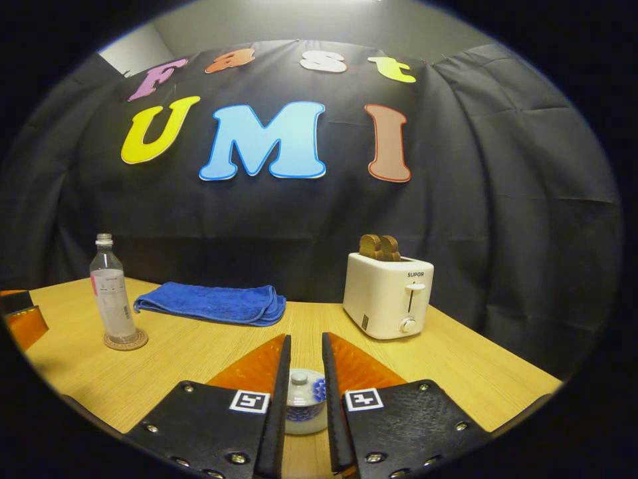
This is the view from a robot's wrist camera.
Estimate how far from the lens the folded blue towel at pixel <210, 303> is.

41.4 cm

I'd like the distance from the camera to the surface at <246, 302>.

44.3 cm

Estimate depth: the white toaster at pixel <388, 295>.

32.2 cm

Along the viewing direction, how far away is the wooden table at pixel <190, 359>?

22.4 cm

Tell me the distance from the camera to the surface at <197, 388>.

5.6 cm

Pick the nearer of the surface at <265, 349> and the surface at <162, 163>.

the surface at <265, 349>

